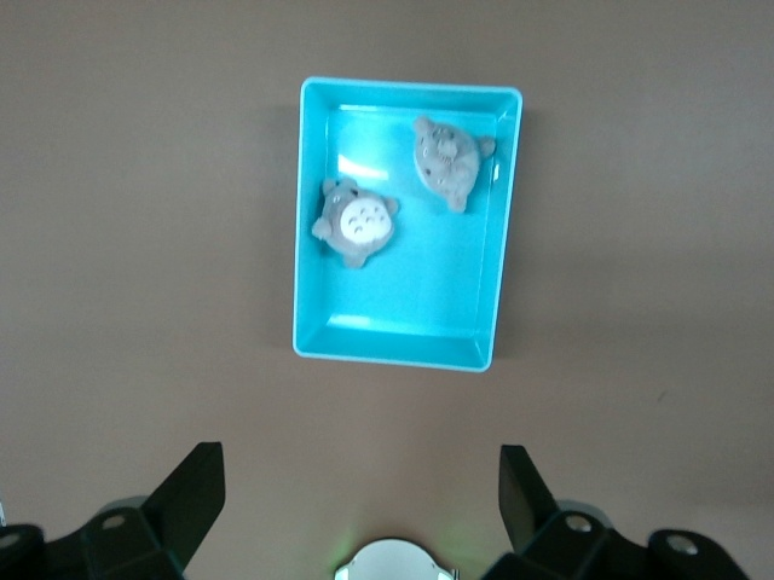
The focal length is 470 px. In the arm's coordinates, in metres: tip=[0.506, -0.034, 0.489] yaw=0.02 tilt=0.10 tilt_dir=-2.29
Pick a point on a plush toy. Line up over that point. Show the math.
Plush toy: at (356, 226)
Where the gripper would land: (408, 281)
Gap right in the picture ~ -0.060 m
Gap up in the picture ~ 0.078 m
Picture right, in the arm's axes = (cos(yaw), sin(yaw)) = (cos(0.02), sin(0.02)) = (1.000, 0.020)
Picture up, in the arm's axes = (-sin(yaw), cos(yaw)) = (-0.020, 1.000)
Move = gap right * picture right + gap up * picture up = -0.060 * (1.000, 0.020) + 0.078 * (-0.020, 1.000) = (-0.062, 0.077) m
Goal = tip + move = (0.506, -0.034) + (-0.062, 0.077) = (0.444, 0.043) m
Distance to move = sqrt((-0.062)**2 + 0.077**2) = 0.099 m
Lined up before the move (within 0.02 m)? 0.099 >= 0.02, so no
